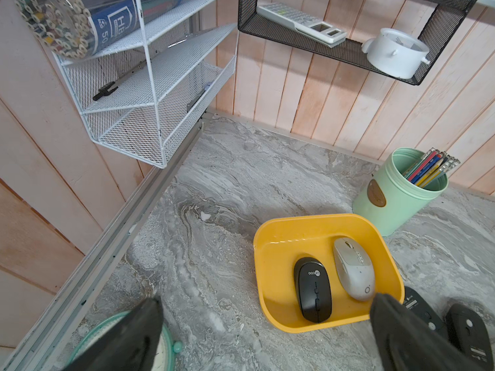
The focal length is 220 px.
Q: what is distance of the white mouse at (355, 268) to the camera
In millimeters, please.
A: About 381 millimeters from the camera.
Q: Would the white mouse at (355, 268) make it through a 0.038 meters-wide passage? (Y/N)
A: N.
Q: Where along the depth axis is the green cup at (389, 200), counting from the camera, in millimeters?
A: Maybe 407 millimeters.
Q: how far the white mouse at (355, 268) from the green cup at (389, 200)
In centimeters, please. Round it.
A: Roughly 13 centimeters in a straight line.
